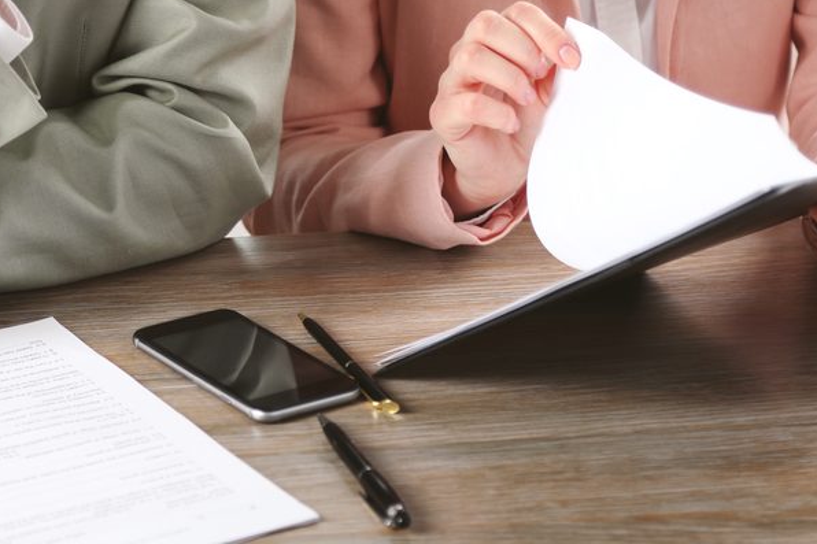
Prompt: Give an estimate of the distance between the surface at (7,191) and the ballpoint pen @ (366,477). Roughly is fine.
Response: around 42 centimetres

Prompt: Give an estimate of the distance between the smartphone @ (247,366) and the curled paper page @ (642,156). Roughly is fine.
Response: around 27 centimetres

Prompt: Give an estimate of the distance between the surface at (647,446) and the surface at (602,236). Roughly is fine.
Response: around 18 centimetres

